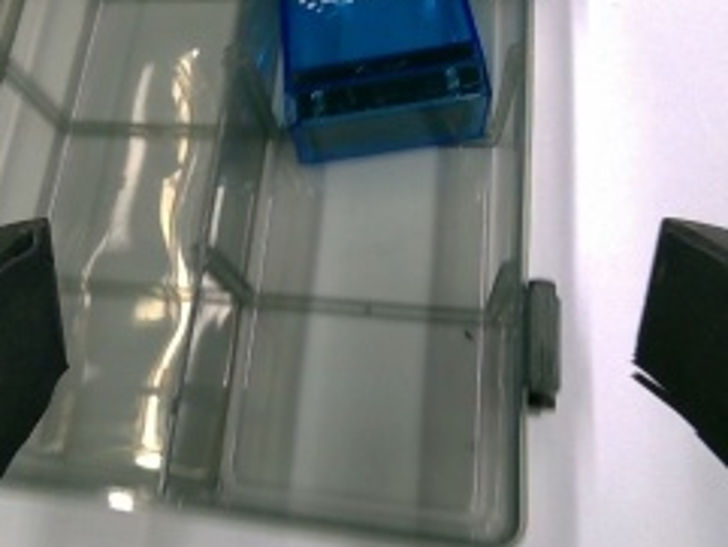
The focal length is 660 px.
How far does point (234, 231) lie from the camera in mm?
178

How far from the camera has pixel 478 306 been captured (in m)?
0.168

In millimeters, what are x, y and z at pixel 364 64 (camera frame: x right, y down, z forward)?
(0, -52, 162)

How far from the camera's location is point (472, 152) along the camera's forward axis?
179 mm

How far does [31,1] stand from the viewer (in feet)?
0.659

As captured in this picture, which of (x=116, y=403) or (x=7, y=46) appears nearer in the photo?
(x=116, y=403)

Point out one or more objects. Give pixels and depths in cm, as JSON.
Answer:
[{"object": "small translucent blue case", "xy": [385, 34], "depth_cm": 16.4}]

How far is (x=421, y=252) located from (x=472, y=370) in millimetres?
33

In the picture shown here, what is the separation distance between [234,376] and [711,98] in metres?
0.145

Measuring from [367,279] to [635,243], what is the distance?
6.8 centimetres

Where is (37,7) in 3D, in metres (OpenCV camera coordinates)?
(-0.105, -0.086, 0.199)

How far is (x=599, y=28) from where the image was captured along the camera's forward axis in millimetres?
187

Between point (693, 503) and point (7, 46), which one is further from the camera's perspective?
point (7, 46)

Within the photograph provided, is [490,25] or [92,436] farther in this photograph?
[490,25]

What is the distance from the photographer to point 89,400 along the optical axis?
0.553ft

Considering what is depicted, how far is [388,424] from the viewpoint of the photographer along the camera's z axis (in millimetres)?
162

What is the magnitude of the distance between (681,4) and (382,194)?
3.91 inches

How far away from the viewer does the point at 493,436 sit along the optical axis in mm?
160
